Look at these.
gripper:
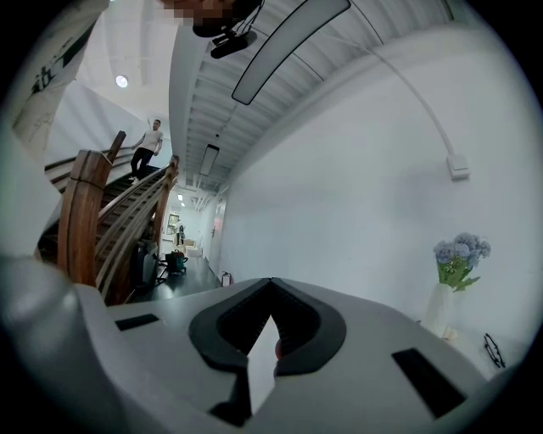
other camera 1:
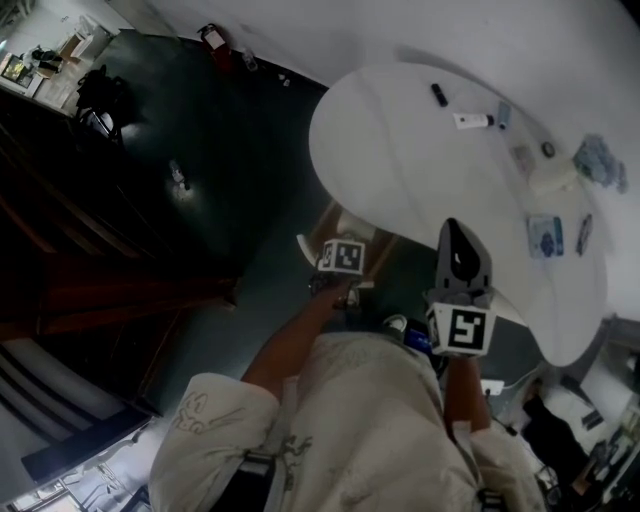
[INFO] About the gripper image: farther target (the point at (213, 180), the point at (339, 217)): point at (213, 180)
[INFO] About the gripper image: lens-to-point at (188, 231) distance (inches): 145.8
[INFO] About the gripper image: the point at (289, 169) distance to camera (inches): 42.5
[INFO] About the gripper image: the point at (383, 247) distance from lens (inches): 17.2
